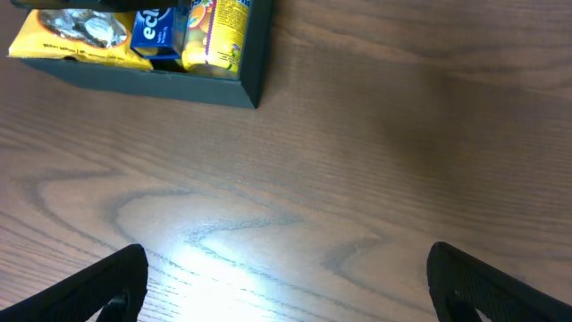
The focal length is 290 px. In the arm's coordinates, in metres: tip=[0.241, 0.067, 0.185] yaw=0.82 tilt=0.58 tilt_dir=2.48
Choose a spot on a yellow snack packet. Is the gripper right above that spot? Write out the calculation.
Yellow snack packet: pixel (217, 16)
Going straight down, the gripper lands at: (295, 225)
Error right in the image ≈ -0.059 m
Error up in the image ≈ 0.166 m
Image right, in the arm's axes = (cos(yaw), sin(yaw)) = (cos(0.82), sin(0.82)) = (0.682, 0.731)
Image up, in the arm's axes = (-sin(yaw), cos(yaw)) = (-0.731, 0.682)
Move = error right × image right + error up × image up = -0.059 × (0.682, 0.731) + 0.166 × (-0.731, 0.682) = (-0.162, 0.070) m
Target = tip + move = (0.241, 0.067) + (-0.162, 0.070) = (0.079, 0.137) m
Length of the move = √((-0.162)² + 0.070²) = 0.176 m
Lined up (within 0.02 m)? 0.176 ≥ 0.02, so no
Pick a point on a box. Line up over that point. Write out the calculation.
Box: pixel (237, 92)
Going straight down, the gripper lands at: (295, 225)
Error right in the image ≈ -0.050 m
Error up in the image ≈ 0.116 m
Image right, in the arm's axes = (cos(yaw), sin(yaw)) = (cos(0.82), sin(0.82)) = (0.682, 0.731)
Image up, in the arm's axes = (-sin(yaw), cos(yaw)) = (-0.731, 0.682)
Move = error right × image right + error up × image up = -0.050 × (0.682, 0.731) + 0.116 × (-0.731, 0.682) = (-0.119, 0.043) m
Target = tip + move = (0.241, 0.067) + (-0.119, 0.043) = (0.122, 0.110) m
Length of the move = √((-0.119)² + 0.043²) = 0.127 m
Lined up to begin with (within 0.02 m)? 0.127 ≥ 0.02, so no
